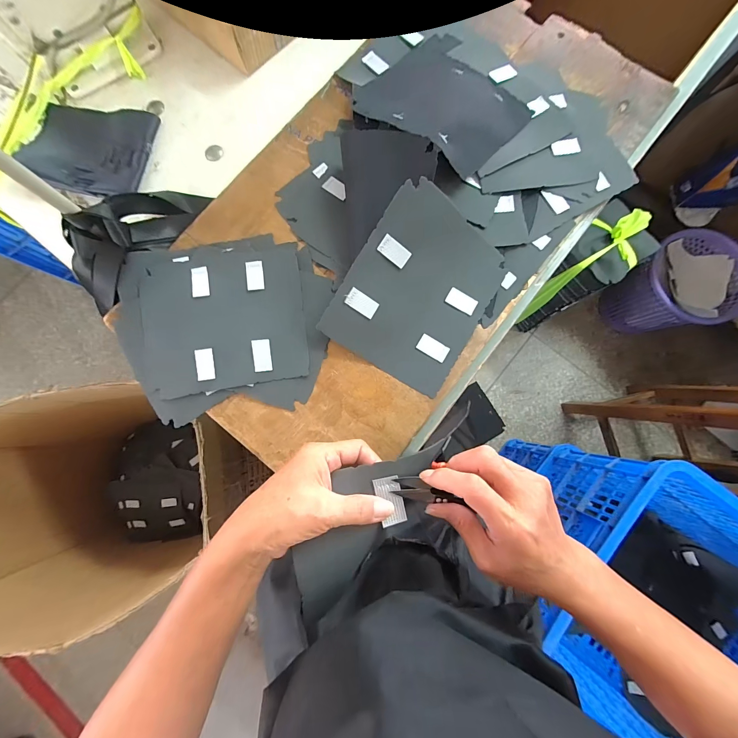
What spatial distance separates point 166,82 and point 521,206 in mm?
536

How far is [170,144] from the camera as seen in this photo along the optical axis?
44.1cm

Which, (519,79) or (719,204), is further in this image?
(719,204)

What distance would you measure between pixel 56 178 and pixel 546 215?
0.639 meters

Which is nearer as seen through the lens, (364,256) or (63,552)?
(364,256)

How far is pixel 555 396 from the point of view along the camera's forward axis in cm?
115.3

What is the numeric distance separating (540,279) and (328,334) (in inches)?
11.26

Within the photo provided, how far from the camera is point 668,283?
36.95 inches

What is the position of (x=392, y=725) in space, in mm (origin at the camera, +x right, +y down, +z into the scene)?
(10, 146, 129)

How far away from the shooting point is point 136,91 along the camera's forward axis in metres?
0.455

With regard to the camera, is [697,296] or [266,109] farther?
[697,296]

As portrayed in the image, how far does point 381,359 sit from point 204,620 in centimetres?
27.5

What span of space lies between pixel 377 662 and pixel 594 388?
1.289 m

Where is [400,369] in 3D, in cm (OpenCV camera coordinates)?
(3.8, 0.0, 37.8)

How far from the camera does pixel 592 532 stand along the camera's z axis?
55.1 centimetres

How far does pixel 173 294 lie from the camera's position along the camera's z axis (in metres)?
0.386

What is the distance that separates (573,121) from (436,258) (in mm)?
297

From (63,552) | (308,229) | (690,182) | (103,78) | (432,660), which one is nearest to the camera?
(432,660)

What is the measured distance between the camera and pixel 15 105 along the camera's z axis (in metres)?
0.445

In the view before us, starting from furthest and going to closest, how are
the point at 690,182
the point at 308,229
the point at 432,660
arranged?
the point at 690,182 > the point at 308,229 > the point at 432,660

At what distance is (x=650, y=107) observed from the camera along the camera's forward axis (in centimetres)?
45.2

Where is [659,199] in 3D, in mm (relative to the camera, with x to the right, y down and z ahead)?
(1221, -712, 1325)

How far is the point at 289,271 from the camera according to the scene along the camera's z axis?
396 mm
